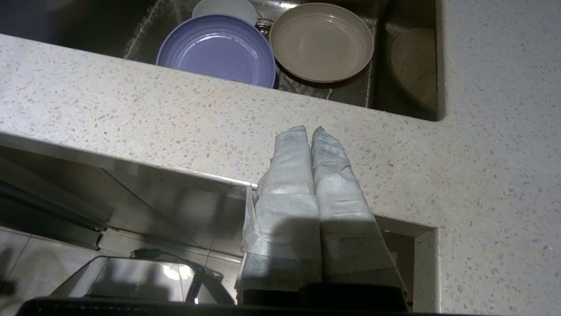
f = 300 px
Query: Of the spot at pixel (557, 208) and the spot at pixel (41, 281), which lies nearer to the camera?
Result: The spot at pixel (557, 208)
Query: What's the distance to the spot at pixel (21, 250) from the camera position?
Result: 1006 mm
Query: How far are the spot at pixel (144, 258) and the spot at pixel (430, 241) from each other?
Result: 757 mm
